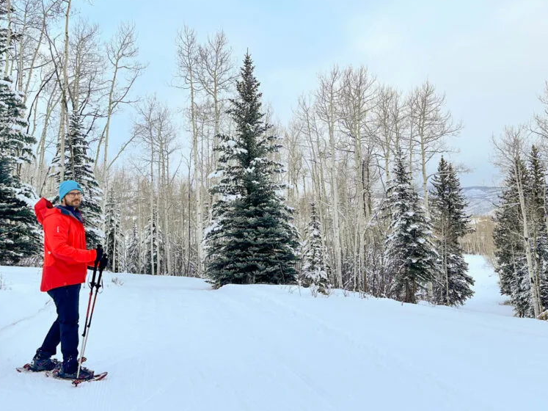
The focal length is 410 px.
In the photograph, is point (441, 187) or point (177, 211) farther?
point (177, 211)

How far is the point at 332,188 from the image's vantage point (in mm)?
20506

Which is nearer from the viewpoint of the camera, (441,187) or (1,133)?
(1,133)

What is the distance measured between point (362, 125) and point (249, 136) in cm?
1062

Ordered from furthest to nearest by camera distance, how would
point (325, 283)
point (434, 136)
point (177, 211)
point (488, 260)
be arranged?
point (488, 260) → point (177, 211) → point (434, 136) → point (325, 283)

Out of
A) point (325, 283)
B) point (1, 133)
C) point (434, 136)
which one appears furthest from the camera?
point (434, 136)

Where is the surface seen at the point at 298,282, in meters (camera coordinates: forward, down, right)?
(13.88, 2.53, 0.78)

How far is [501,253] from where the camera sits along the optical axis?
34957 mm

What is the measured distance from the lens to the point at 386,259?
842 inches

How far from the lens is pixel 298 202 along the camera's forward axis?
3118cm

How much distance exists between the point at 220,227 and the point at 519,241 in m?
25.1

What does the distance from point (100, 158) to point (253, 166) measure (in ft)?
80.3

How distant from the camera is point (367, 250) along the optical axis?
28.0 metres

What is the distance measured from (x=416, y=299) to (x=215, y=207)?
1187 cm

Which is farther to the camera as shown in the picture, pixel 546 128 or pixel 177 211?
pixel 177 211

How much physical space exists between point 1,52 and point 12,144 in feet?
11.0

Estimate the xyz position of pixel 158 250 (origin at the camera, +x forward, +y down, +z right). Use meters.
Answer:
(31.12, 3.44, -8.90)

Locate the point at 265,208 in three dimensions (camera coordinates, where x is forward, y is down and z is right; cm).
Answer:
(1429, 8, -29)

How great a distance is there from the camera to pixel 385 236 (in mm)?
23157

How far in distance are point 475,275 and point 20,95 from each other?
51.8 m

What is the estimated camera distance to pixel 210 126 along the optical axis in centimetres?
2749

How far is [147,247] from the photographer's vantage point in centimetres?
3537

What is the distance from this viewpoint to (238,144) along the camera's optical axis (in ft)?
48.0
